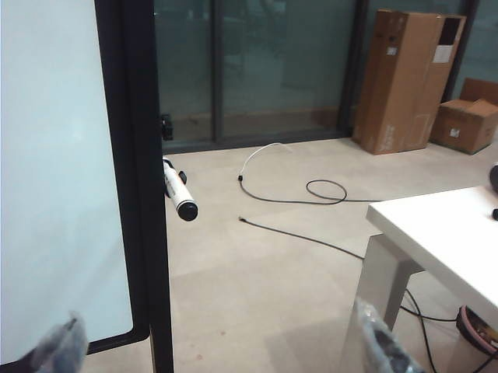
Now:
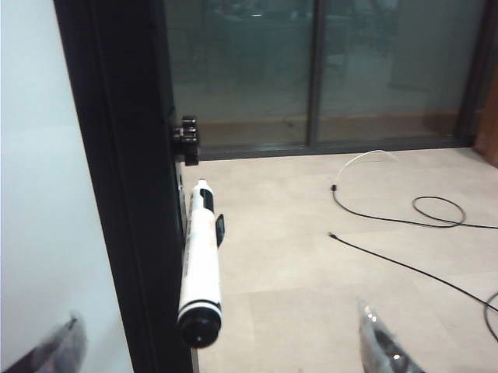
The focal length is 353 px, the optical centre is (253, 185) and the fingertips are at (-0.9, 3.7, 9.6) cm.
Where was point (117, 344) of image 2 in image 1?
[116, 261]
